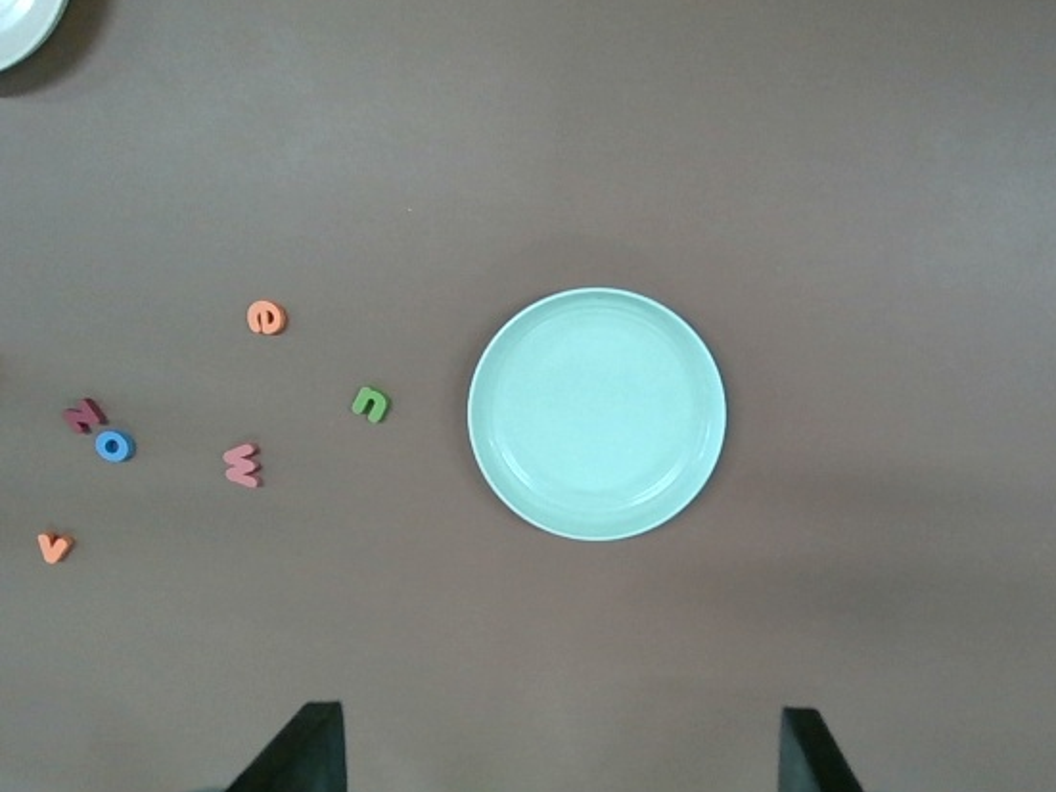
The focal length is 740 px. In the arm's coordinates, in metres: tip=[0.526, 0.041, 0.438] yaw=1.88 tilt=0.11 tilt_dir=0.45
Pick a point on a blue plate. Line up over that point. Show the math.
Blue plate: at (598, 417)
Where the gripper would land: (590, 408)
Error right in the picture ~ 0.007 m
Error up in the picture ~ -0.008 m
Picture right, in the arm's axes = (cos(yaw), sin(yaw)) = (cos(1.88), sin(1.88)) = (-0.304, 0.953)
Picture up, in the arm's axes = (-sin(yaw), cos(yaw)) = (-0.953, -0.304)
Move = error right * picture right + error up * picture up = 0.007 * (-0.304, 0.953) + (-0.008) * (-0.953, -0.304) = (0.005, 0.009) m
Target = tip + move = (0.526, 0.041) + (0.005, 0.009) = (0.531, 0.050) m
Length of the move = sqrt(0.005**2 + 0.009**2) = 0.010 m
Already lined up (within 0.02 m)? 0.010 < 0.02, so yes
